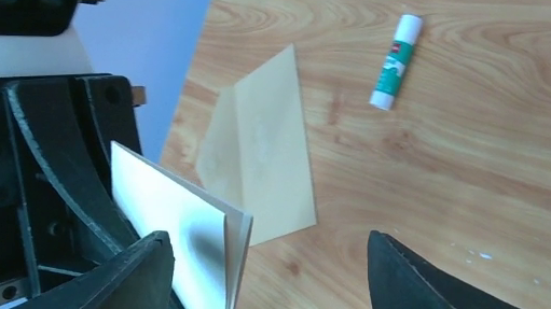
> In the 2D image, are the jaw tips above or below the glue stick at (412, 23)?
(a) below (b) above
a
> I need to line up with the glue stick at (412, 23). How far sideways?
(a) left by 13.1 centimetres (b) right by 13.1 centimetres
b
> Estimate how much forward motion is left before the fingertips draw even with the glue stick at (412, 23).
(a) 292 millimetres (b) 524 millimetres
a
